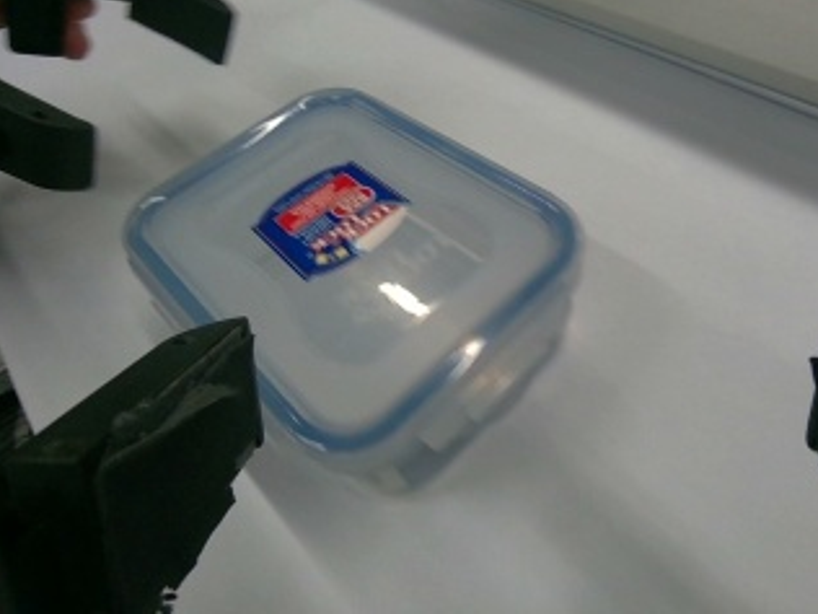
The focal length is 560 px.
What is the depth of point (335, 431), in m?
0.124
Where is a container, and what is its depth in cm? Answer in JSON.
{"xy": [345, 231], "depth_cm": 15.5}
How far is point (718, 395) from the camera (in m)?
0.170
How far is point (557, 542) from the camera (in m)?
0.152
